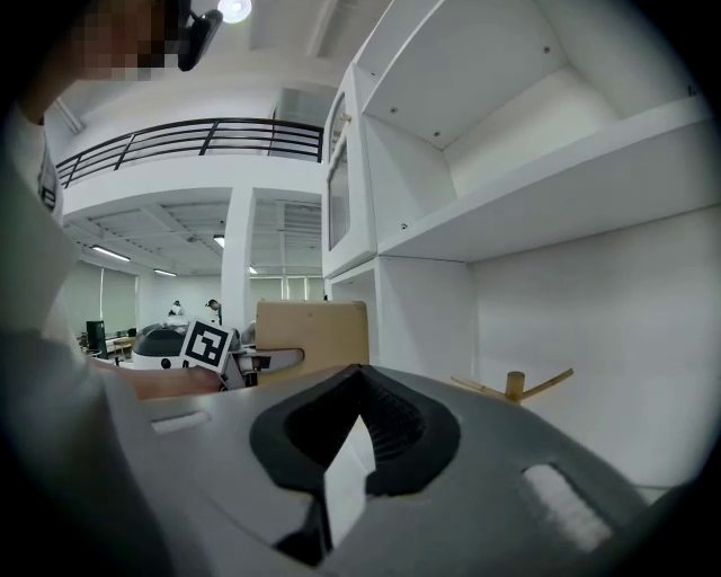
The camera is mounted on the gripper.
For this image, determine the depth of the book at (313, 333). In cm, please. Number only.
29.7
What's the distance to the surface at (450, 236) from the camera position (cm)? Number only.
17.2
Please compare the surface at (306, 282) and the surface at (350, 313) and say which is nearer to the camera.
surface at (350, 313)
